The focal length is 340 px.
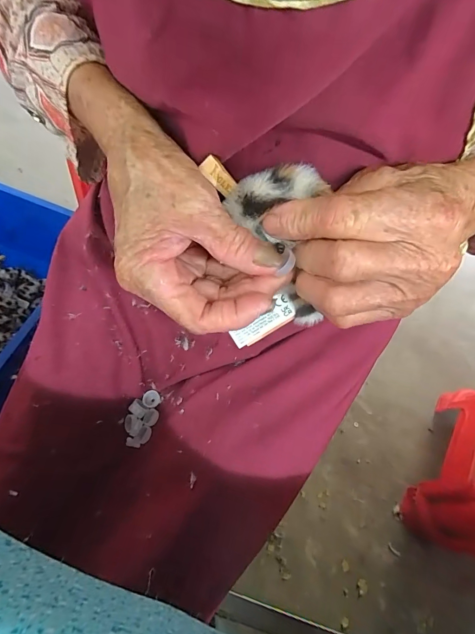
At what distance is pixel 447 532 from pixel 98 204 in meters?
0.942

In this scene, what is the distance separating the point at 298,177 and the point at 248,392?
160 mm

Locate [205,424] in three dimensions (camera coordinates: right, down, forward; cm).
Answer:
(-2.5, 8.4, 25.7)

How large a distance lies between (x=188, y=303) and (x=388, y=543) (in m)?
0.881

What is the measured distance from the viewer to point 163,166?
17.0cm

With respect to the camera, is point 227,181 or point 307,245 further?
point 227,181

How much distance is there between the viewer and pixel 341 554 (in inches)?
29.45

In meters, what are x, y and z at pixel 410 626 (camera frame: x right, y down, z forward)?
(0.373, 0.669, 0.707)

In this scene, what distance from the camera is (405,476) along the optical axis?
2.780 ft

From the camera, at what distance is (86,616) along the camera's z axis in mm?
107

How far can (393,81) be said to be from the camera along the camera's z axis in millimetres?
143

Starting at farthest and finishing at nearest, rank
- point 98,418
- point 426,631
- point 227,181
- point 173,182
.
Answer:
point 426,631, point 98,418, point 227,181, point 173,182

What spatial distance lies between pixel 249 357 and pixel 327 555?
2.360 feet

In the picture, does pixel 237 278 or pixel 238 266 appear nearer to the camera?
pixel 238 266

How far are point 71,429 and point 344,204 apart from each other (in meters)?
0.268

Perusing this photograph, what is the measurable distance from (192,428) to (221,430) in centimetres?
2.4

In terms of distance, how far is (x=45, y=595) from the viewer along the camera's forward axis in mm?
109

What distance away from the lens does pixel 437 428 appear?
920mm

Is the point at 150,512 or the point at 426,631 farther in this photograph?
the point at 426,631

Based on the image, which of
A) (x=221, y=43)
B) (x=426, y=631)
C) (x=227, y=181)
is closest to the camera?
(x=221, y=43)

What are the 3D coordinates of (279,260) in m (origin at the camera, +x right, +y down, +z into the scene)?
(0.023, -0.030, 0.183)

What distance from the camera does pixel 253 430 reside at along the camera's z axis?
0.251 metres

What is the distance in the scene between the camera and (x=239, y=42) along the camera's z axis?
0.119 m
